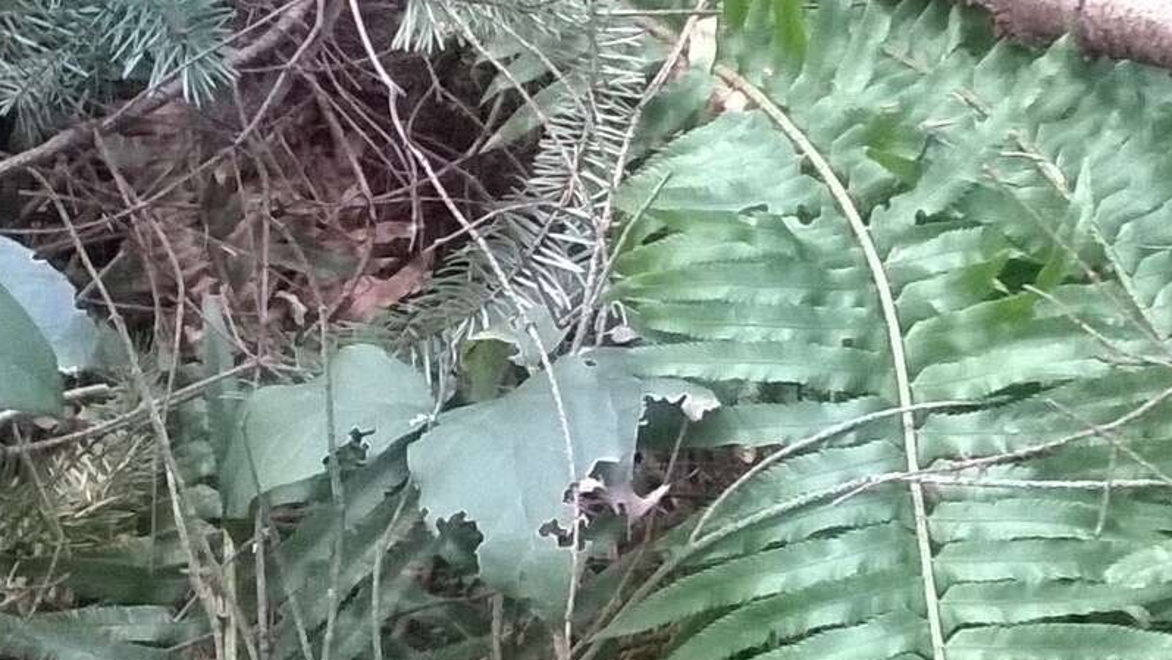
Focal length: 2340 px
In this image, the depth of the broadleaf green leaf near (544, 463) is roughly 0.76m.
Physically, the broadleaf green leaf near (544, 463) is about 0.09m in length.
